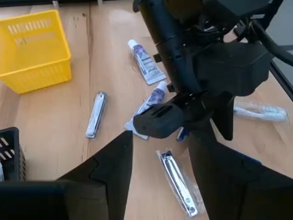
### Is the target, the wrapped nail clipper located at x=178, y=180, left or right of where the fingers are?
right

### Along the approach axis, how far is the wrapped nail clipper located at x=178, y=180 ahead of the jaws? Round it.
roughly 11cm

